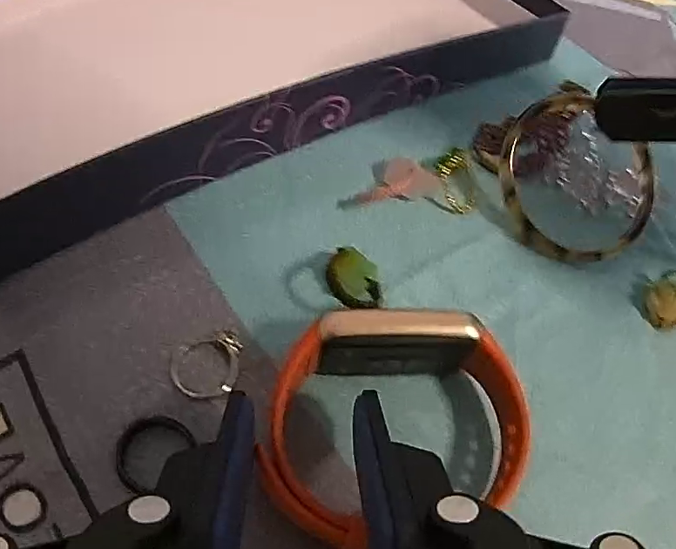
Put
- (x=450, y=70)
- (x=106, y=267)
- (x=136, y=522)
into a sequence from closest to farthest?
1. (x=136, y=522)
2. (x=106, y=267)
3. (x=450, y=70)

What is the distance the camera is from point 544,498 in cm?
13.3

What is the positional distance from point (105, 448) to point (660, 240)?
216 millimetres

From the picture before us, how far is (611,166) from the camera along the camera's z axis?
0.20 meters

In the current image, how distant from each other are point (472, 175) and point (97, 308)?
0.14 m

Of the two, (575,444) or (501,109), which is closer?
(575,444)

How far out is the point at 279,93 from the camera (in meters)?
0.17

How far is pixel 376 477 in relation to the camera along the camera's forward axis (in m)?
0.09

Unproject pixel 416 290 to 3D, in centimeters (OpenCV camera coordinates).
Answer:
(2.5, 0.5, 16.7)

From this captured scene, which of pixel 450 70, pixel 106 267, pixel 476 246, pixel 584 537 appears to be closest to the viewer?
pixel 584 537

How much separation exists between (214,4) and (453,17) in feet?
0.43

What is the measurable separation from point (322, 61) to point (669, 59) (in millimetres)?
247

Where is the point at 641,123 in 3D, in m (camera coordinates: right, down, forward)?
(0.105, -0.051, 0.159)

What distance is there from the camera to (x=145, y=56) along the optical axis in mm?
220

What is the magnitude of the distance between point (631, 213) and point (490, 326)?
0.299 feet

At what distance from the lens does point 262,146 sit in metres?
0.18

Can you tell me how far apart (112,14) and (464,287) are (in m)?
0.22

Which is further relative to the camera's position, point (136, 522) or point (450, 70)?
point (450, 70)

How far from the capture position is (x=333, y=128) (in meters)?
0.20

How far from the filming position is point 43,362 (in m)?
0.14

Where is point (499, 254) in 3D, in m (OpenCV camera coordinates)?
(0.056, -0.007, 0.179)

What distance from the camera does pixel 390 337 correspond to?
13.3cm

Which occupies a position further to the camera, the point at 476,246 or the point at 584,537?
the point at 476,246
